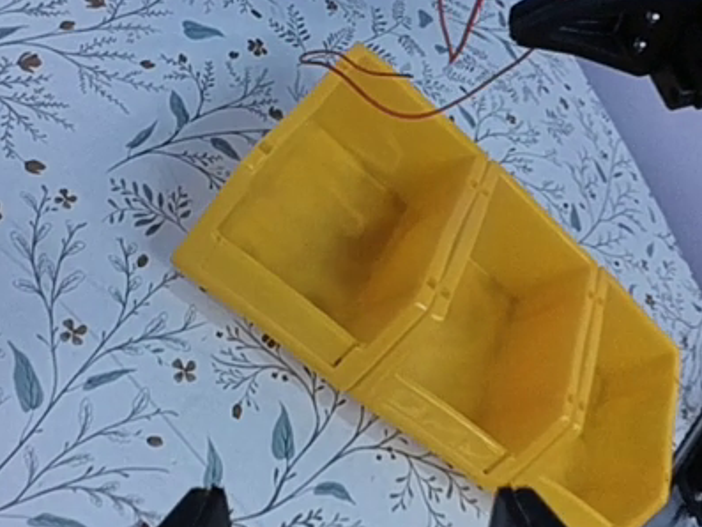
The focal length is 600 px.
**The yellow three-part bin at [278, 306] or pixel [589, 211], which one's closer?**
the yellow three-part bin at [278, 306]

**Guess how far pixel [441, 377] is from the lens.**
40.1 cm

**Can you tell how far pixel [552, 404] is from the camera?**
35.5 cm

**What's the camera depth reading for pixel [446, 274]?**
33.0 cm

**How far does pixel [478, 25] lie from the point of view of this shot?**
62.2 cm

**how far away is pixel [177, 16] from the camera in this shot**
39.8 cm

